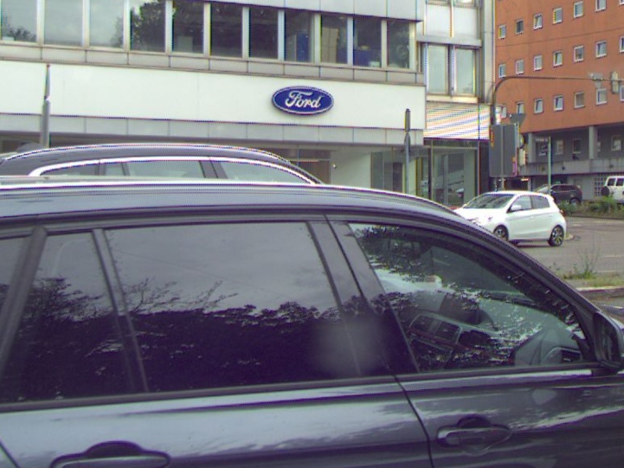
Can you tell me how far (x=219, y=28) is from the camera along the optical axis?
3316 centimetres

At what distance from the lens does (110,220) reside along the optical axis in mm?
1980

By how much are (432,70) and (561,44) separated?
4782 cm

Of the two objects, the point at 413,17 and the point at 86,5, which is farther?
the point at 413,17

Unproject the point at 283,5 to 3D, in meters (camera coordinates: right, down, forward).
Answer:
(-1.01, -7.68, 29.36)

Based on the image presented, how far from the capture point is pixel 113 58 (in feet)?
80.4

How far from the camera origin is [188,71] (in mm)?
25434

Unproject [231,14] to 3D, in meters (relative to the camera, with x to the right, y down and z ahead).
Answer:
(-2.68, -7.00, 27.74)

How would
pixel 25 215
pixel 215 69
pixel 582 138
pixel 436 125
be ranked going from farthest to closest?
pixel 582 138 → pixel 436 125 → pixel 215 69 → pixel 25 215

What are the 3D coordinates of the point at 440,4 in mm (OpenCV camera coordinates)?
(5070, -8755, 33504)

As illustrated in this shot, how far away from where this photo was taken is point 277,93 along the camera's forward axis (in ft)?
87.0

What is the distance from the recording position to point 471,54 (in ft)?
112

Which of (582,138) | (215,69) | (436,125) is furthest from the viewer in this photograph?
(582,138)

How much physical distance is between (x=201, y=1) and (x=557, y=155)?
5867 cm

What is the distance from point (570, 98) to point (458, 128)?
48.3 meters

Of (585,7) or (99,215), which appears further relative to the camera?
(585,7)

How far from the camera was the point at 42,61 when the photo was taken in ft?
67.8

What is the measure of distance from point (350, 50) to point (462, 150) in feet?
27.3

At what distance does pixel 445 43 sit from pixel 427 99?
2.66 m

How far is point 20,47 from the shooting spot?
23438mm

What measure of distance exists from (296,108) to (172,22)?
18.9ft

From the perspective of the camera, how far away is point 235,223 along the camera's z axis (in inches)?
84.2

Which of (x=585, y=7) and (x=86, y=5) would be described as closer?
(x=86, y=5)
